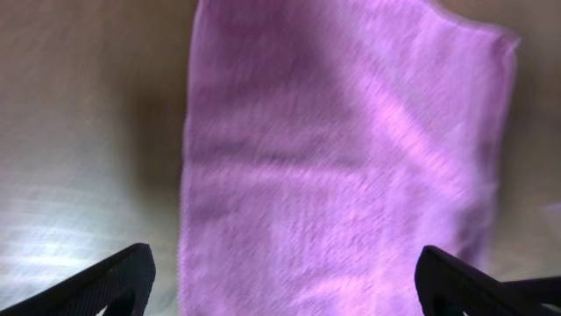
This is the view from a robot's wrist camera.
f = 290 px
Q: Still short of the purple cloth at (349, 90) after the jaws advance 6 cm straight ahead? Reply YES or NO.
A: YES
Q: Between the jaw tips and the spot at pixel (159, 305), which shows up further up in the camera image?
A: The jaw tips
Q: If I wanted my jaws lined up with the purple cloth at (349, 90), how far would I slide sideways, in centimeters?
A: Right 5 cm
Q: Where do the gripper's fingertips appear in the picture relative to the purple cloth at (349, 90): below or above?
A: Below
